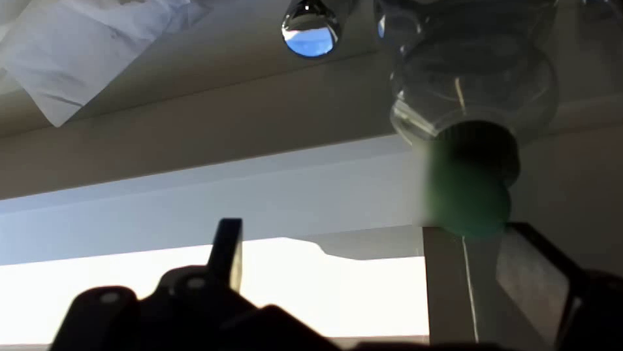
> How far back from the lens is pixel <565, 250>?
~254 millimetres.
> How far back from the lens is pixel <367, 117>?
~333 millimetres.
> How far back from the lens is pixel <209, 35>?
~388 millimetres.
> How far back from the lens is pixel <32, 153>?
~450 millimetres.
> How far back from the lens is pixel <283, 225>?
~395 millimetres.
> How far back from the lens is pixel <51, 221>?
~426 millimetres.
